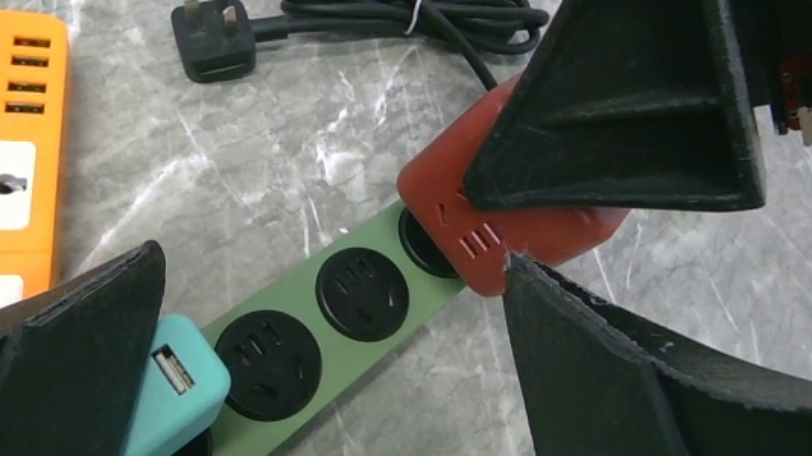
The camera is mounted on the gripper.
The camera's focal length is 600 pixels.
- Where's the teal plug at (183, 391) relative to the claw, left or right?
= left
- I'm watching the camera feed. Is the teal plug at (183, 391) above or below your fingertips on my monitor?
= below
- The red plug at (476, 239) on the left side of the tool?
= no
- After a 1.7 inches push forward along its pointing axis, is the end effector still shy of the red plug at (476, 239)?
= no
